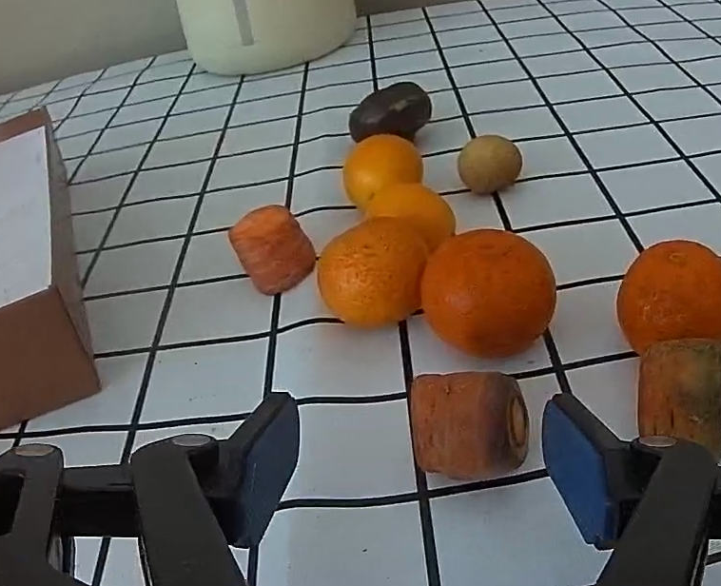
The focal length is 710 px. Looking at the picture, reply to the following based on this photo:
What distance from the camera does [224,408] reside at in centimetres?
22.5

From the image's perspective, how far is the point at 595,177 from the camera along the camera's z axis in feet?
0.98

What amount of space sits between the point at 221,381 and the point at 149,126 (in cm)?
25.8

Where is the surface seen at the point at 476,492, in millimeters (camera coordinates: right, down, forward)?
(30, 53, 183)

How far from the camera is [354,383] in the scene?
8.84 inches

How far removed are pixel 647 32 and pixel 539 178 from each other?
21.3 centimetres

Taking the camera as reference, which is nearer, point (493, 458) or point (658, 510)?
point (658, 510)

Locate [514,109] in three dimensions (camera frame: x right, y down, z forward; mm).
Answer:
(82, -98, 366)

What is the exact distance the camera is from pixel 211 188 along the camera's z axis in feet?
1.16

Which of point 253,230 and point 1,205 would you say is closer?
point 253,230

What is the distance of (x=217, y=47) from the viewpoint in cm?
46.7

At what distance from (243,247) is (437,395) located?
4.51 inches

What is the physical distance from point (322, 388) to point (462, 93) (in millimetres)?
231

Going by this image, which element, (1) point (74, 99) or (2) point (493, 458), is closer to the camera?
(2) point (493, 458)

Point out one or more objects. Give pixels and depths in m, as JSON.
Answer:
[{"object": "open brown box", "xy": [66, 302], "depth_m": 0.225}, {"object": "small brownish fruit", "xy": [488, 164], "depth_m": 0.290}, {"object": "dark fruit", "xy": [390, 109], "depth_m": 0.328}]

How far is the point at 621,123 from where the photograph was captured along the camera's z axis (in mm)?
335

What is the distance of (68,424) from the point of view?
0.23 meters

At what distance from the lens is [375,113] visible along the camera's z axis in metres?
0.33
